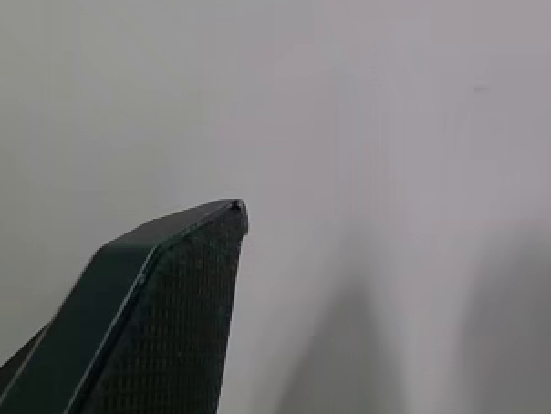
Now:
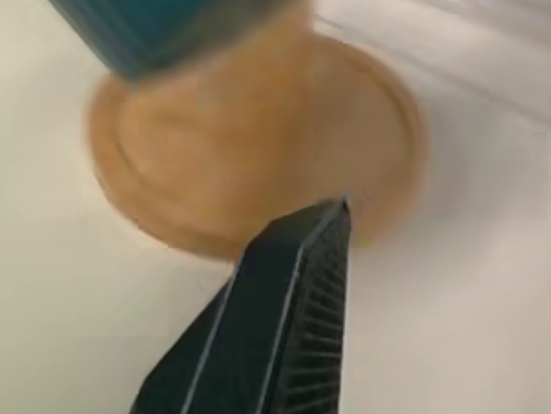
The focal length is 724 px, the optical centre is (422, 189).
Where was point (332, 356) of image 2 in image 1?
on the gripper
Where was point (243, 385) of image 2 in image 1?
on the gripper
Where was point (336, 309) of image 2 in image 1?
on the gripper
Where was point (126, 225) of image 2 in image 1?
out of view
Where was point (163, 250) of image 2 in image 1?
out of view
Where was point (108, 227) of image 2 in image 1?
out of view
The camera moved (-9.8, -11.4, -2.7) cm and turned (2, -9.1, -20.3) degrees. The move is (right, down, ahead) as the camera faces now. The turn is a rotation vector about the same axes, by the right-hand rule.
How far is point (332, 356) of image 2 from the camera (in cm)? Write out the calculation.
Same point in image 1: it moves with the camera, so can't triangulate
Depth ≈ 8.1 cm
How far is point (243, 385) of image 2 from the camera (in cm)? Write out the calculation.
Same point in image 1: it moves with the camera, so can't triangulate
Depth ≈ 6.0 cm
